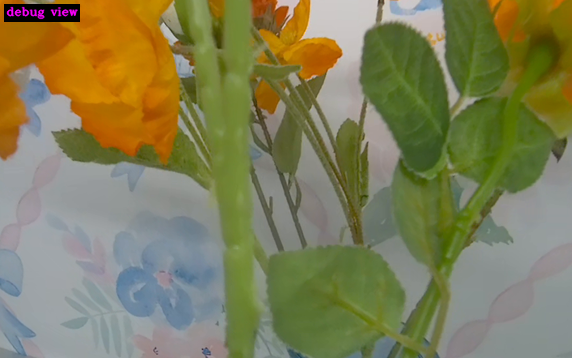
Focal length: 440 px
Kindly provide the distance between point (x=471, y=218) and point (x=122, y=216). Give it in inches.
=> Around 17.2 inches.
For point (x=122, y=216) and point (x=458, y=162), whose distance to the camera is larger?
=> Point (x=122, y=216).
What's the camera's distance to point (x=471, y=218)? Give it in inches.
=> Around 5.6 inches.
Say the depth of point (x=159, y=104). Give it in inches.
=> Around 5.7 inches.
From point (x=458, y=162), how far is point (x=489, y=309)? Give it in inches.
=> Around 14.3 inches.
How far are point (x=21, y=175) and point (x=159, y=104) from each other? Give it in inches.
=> Around 17.9 inches.
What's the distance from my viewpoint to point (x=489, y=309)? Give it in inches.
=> Around 18.1 inches.
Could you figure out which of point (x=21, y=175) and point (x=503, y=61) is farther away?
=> Point (x=21, y=175).
